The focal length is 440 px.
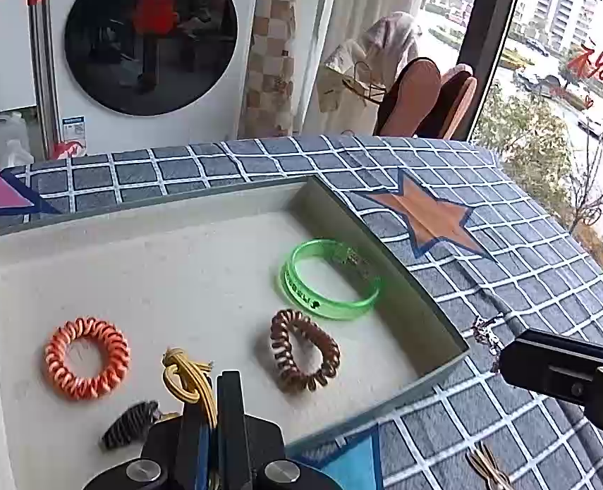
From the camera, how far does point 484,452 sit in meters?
0.25

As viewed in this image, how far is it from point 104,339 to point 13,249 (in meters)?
0.11

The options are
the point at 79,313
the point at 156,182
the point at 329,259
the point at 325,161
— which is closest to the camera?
the point at 79,313

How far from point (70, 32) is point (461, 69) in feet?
3.34

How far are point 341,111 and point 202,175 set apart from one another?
2.570 feet

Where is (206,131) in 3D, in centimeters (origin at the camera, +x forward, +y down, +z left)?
(135.8, -37.2, 29.9)

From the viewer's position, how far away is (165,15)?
103.7 centimetres

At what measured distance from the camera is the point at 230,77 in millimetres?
1278

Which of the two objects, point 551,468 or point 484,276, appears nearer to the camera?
point 551,468

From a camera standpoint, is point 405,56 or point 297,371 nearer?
point 297,371

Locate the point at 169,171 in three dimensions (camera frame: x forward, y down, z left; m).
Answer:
(0.409, -0.073, 0.127)

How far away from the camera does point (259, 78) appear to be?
4.536 ft

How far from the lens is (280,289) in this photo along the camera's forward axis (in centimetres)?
32.1

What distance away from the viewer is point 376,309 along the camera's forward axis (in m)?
0.33

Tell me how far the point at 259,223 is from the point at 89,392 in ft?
0.69

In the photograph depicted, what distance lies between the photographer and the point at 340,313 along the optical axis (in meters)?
0.30

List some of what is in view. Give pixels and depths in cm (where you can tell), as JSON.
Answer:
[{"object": "tan clip", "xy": [494, 475], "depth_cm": 23.9}, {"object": "yellow elastic hair tie", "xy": [187, 380]}]

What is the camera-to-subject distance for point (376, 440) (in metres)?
0.25
